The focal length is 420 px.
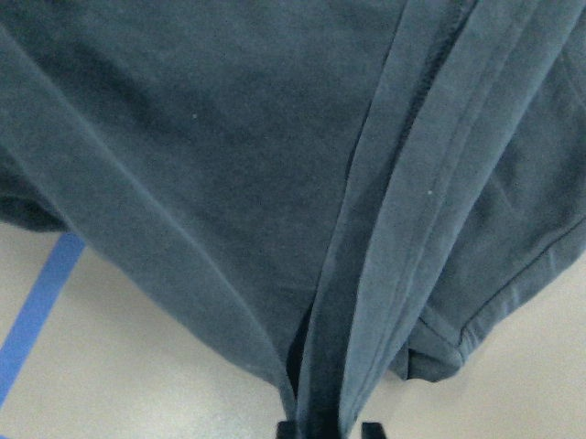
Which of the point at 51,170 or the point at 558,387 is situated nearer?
the point at 51,170

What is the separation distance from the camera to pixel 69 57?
15.4 cm

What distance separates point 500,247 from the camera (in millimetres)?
189

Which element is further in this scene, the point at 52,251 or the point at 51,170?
the point at 52,251

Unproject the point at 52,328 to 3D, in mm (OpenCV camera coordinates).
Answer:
(-94, 43, 165)

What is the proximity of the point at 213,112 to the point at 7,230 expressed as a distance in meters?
0.090

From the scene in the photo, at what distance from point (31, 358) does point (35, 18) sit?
127 mm

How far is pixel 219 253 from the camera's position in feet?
0.547

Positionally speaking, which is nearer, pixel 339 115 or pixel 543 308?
pixel 339 115

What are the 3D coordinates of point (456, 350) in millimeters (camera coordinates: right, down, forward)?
(68, 56, 177)

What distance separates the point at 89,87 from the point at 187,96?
0.035 meters

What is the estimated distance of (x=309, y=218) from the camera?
173 millimetres

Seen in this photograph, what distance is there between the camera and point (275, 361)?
0.160m

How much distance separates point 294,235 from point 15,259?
4.22 inches

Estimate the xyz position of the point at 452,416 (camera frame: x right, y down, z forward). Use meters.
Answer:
(0.075, 0.094, 0.200)

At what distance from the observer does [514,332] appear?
0.202 meters

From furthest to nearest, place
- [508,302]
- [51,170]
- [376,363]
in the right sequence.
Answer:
[508,302] > [376,363] > [51,170]

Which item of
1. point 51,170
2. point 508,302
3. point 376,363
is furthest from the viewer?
point 508,302

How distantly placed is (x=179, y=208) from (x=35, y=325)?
72 millimetres

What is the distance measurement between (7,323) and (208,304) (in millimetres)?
79

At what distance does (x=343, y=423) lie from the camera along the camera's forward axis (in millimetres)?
156

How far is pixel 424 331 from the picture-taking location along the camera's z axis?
0.176m

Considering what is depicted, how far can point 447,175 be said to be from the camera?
162mm
